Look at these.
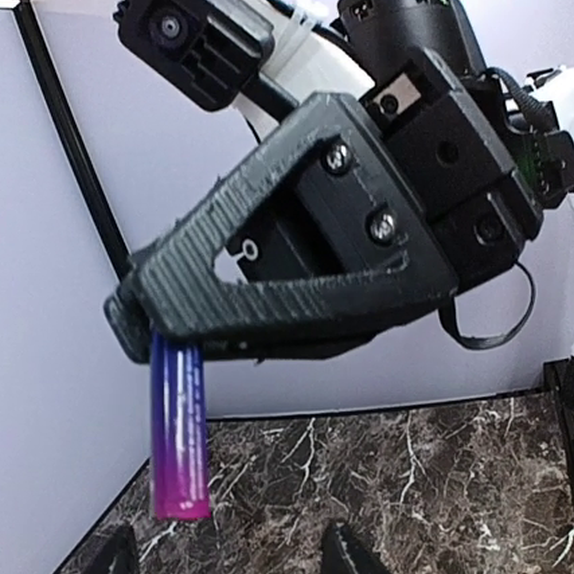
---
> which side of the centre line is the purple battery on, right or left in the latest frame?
left
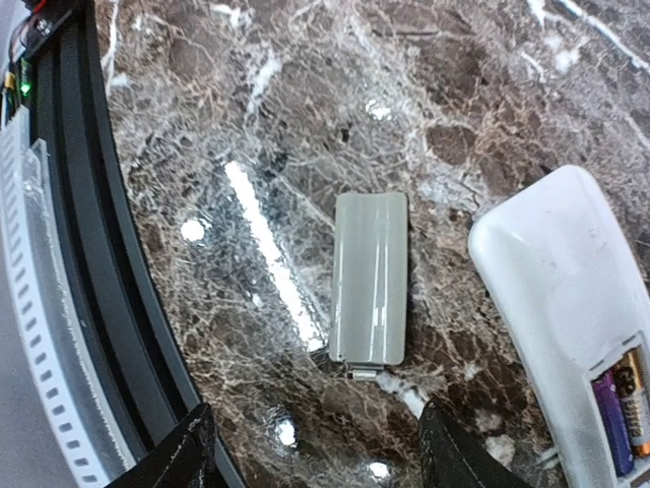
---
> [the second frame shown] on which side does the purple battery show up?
right
